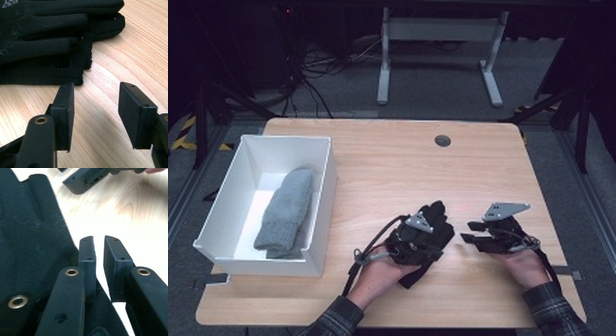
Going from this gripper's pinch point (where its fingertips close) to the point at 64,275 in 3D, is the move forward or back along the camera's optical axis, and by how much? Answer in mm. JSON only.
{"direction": "back", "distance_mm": 37}

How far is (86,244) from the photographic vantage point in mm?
101

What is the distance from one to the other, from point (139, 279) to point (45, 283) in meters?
0.08

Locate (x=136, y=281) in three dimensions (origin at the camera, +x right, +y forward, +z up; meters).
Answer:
(0.024, 0.068, -0.013)

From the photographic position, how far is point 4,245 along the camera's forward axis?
13.0 cm

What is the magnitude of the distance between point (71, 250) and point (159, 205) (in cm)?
16.1

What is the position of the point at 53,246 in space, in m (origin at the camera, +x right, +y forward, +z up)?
(-0.029, 0.147, 0.005)

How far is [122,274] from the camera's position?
83 mm

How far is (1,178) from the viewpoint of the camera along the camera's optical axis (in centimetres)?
16.3

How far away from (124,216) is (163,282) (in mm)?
137

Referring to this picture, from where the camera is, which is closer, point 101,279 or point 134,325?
point 134,325

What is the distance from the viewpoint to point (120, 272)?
82mm

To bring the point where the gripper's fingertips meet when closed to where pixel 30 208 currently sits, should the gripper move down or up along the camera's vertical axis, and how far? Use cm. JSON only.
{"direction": "up", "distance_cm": 4.5}

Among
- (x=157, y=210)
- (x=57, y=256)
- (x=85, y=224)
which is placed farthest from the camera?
(x=157, y=210)

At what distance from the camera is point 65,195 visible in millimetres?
176

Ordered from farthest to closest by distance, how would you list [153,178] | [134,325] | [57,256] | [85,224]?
[153,178]
[85,224]
[57,256]
[134,325]

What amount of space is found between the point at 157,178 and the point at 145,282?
0.840 feet

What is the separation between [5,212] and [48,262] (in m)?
0.06

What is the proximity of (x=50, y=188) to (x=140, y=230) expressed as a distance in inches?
4.66

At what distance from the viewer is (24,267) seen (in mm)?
128

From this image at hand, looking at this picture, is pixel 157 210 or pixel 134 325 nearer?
pixel 134 325

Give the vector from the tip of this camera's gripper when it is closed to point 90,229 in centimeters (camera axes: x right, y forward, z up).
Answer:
(-0.7, 5.3, 2.7)

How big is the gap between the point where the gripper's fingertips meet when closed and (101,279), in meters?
0.04

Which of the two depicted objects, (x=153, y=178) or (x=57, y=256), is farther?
(x=153, y=178)

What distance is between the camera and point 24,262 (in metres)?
0.13

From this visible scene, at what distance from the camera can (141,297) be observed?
62mm

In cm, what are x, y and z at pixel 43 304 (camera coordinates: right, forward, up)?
(-1.8, 6.6, -2.2)
